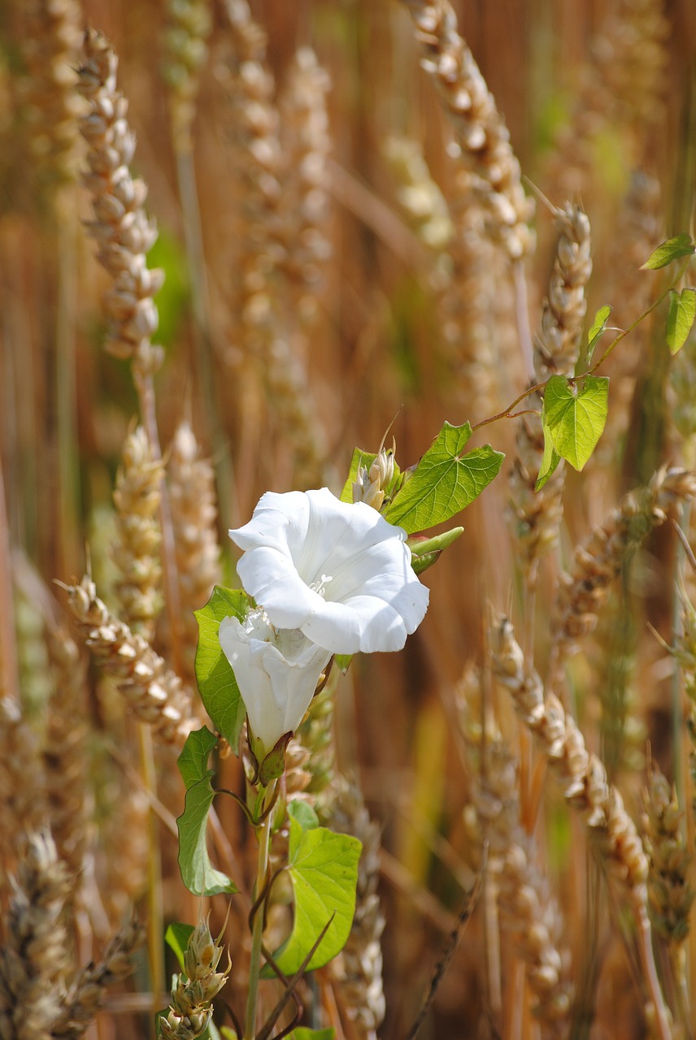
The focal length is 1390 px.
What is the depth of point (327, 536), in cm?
31.4
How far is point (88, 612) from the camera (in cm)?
35.5
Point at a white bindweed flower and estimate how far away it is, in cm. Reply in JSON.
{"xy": [330, 571], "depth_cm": 32.2}
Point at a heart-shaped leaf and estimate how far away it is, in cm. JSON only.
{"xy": [319, 890], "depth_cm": 33.8}
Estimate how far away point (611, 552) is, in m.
0.381
